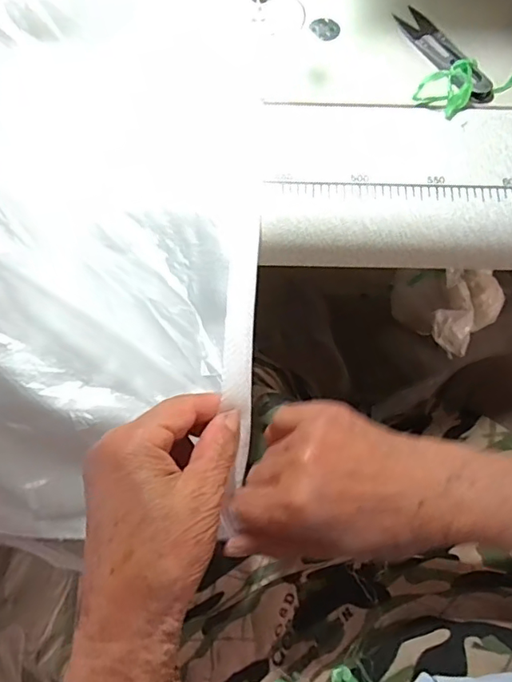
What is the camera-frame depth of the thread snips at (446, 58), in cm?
38.1
